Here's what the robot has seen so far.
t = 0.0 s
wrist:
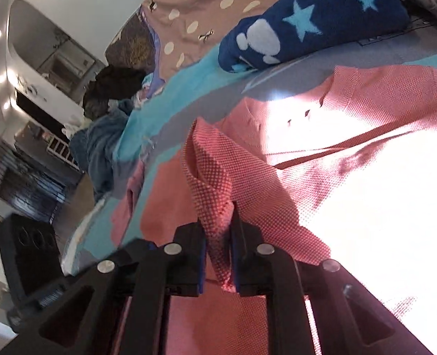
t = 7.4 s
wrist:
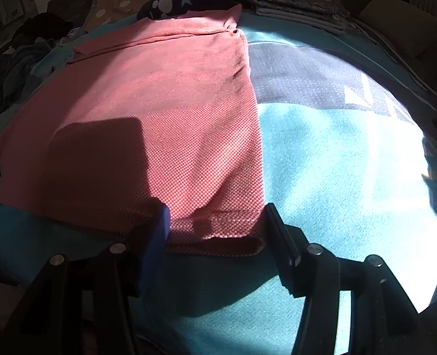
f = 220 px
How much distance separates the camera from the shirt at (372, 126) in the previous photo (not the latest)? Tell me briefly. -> Roughly 0.4 feet from the viewpoint.
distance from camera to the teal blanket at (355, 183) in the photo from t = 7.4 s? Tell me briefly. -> It's about 0.4 feet away.
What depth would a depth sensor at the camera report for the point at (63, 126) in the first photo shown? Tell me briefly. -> Looks like 9.8 feet.
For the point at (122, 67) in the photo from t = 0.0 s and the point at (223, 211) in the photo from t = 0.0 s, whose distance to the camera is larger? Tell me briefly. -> That's the point at (122, 67) in the photo from t = 0.0 s.
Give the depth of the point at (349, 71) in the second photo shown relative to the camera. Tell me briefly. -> Its depth is about 0.7 feet.
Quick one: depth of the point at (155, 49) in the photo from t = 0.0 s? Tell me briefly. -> 3.2 feet, roughly.
